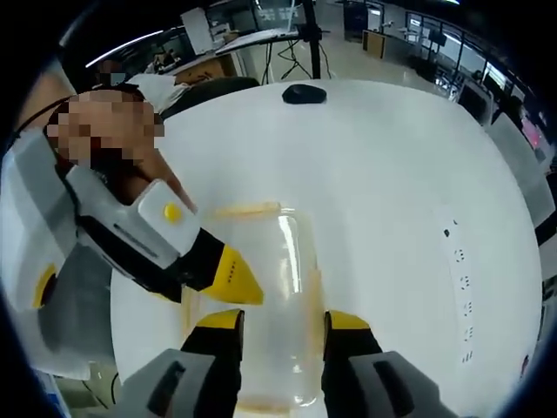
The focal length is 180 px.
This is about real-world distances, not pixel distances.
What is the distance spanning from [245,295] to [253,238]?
0.143 meters

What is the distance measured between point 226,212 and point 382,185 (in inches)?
9.02

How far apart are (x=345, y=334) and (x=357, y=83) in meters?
0.588

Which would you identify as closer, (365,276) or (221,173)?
(365,276)

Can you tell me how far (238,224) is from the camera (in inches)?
9.43

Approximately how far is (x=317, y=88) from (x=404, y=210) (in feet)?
1.071

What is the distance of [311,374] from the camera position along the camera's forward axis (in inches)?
5.86

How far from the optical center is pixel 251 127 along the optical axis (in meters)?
0.328

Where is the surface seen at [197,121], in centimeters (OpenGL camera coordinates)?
(-21.4, 26.1, -38.5)

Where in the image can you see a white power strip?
(461,288)

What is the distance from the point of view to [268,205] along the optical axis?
0.795 ft

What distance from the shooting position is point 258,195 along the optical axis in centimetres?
25.3

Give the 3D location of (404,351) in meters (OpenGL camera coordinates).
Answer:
(0.148, -0.154, -0.139)

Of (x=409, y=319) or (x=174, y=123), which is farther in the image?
(x=174, y=123)

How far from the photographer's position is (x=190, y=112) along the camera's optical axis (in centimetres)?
42.2

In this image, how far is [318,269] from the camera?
0.659ft

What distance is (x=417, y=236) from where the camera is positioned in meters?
0.195
